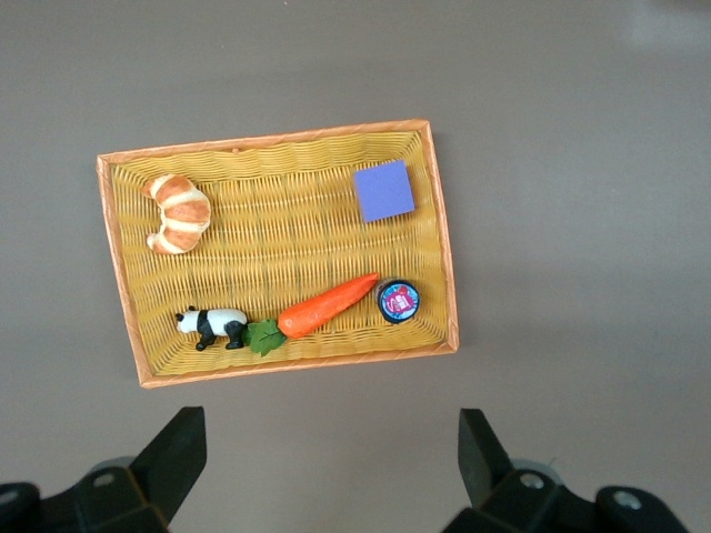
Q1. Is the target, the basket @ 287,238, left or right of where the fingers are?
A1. left

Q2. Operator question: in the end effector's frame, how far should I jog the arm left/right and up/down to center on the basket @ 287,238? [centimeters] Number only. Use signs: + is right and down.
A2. -8.5, -7.0

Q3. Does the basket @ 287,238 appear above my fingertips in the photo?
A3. yes

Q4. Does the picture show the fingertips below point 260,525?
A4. no

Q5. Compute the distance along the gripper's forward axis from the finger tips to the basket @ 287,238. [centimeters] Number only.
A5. 41.2

